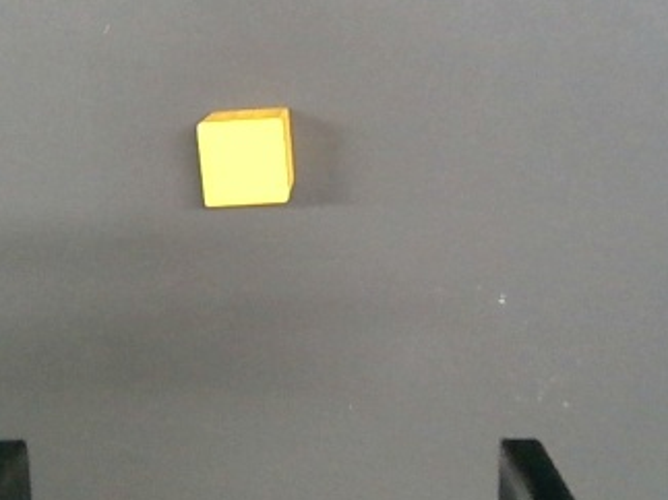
To fit around the yellow block, the fingers should spread 2.1 inches.
The yellow block has a depth from the camera of 18.3 inches.
